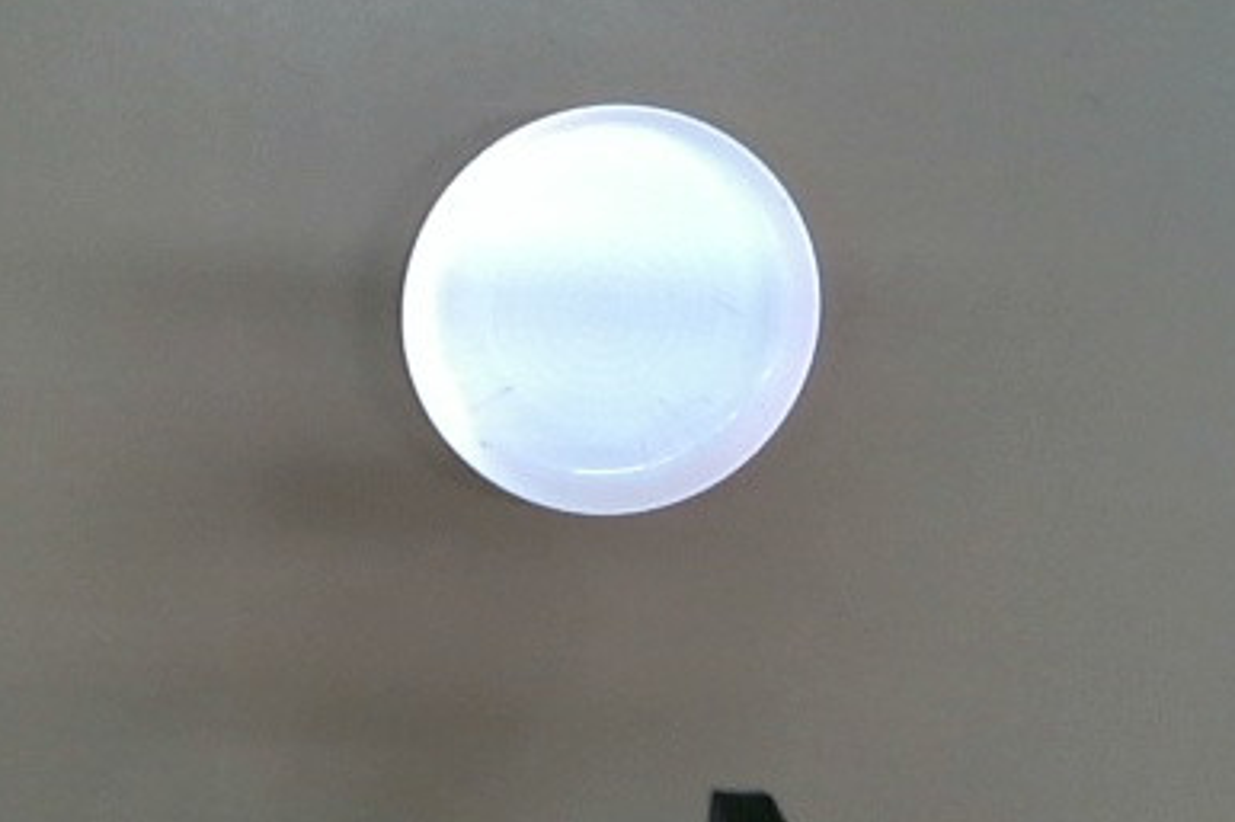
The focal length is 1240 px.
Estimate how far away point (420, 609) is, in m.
0.60
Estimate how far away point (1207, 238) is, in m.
0.56
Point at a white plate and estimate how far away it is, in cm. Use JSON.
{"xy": [609, 299], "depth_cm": 56.2}
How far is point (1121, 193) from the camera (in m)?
0.56
